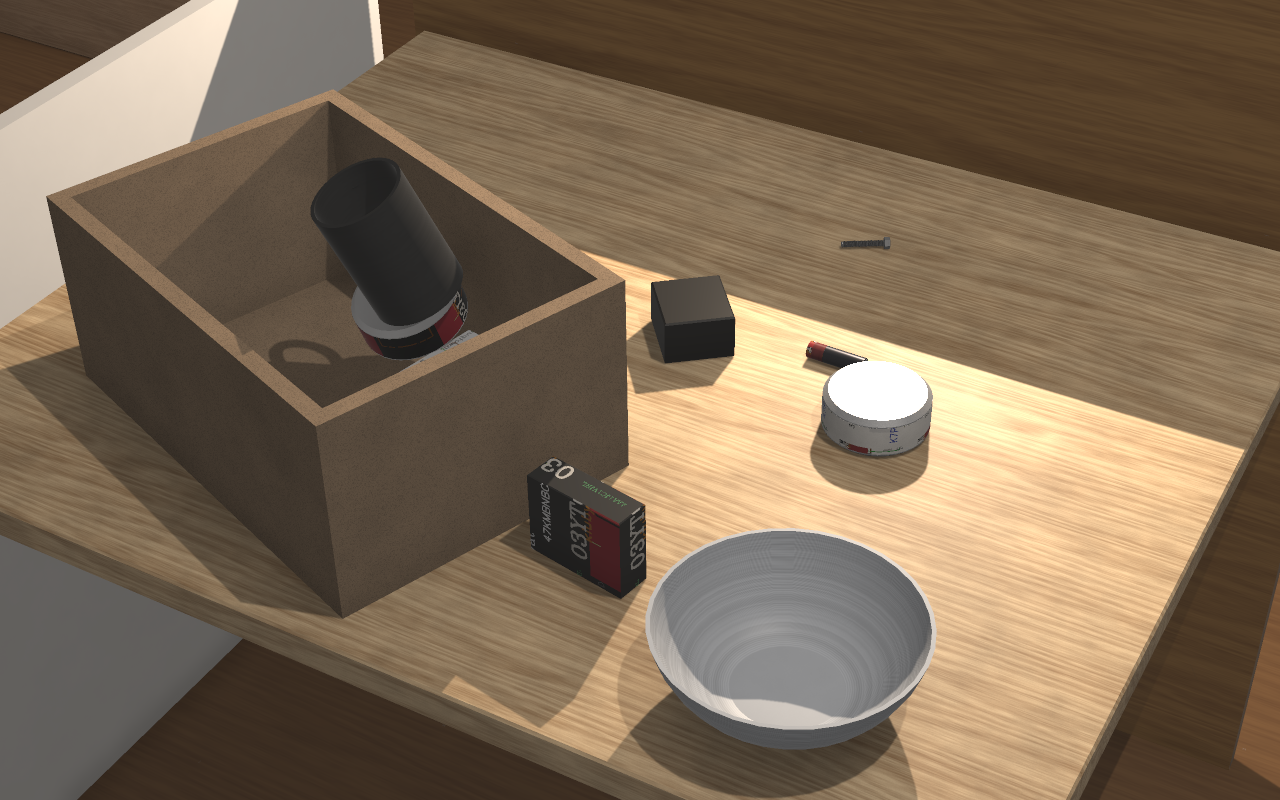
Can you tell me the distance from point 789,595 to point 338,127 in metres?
0.572

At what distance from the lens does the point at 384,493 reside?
4.403 ft

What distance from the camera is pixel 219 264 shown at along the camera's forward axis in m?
1.626

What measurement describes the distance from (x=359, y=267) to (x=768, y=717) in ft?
1.437

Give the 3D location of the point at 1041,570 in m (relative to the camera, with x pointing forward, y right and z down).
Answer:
(1.405, 0.287, 0.122)

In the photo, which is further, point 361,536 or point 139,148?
point 139,148

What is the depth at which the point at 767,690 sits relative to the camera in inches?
51.49

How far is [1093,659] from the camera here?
133.3 cm

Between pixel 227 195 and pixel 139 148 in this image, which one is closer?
pixel 227 195

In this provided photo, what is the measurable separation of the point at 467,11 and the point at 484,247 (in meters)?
0.613

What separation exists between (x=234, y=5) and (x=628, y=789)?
3.264ft

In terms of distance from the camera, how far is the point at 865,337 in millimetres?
1637

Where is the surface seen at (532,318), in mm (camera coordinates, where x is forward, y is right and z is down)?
(1366, -75, -57)

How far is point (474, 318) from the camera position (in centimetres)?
157.5

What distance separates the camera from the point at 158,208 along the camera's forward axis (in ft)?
5.120

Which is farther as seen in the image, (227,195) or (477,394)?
(227,195)

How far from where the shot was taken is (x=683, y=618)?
1.323 m

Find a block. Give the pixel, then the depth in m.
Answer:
(692,319), 1.591 m

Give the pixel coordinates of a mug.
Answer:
(387, 241)
